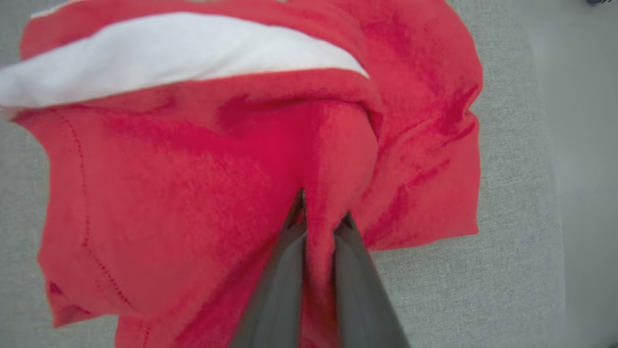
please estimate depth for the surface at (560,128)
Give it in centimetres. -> 13.7 centimeters.
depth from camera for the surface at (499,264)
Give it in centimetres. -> 13.5 centimeters.
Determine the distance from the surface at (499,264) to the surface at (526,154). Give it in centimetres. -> 6.6 centimeters.
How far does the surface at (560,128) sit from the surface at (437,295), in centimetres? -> 12.5 centimeters.
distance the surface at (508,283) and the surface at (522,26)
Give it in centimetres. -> 15.3 centimeters.
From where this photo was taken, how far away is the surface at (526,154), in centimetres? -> 13.5 centimeters.
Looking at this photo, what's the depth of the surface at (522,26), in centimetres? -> 13.4 centimeters.
